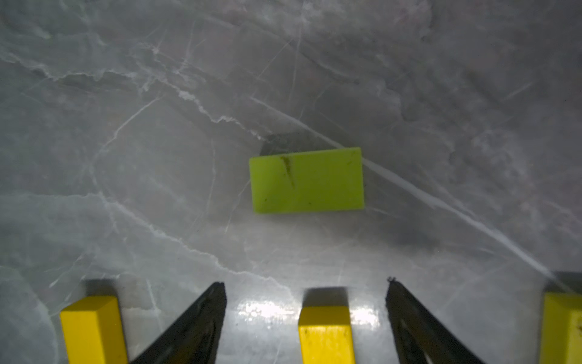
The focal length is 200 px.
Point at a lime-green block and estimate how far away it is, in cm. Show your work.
Pixel: (308, 181)
Edges: (251, 185), (362, 177)
Size in the image = √((362 − 251)² + (185 − 177)²) = 111 px
Actual size ≈ 5.9 cm
Distance = focal length × actual size ÷ size in the image = 200 × 5.9 ÷ 111 = 10.6 cm
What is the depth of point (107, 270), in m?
0.148
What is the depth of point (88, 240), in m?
0.148
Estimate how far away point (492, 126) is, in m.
0.108
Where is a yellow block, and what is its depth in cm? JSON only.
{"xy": [89, 319], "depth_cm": 13.5}
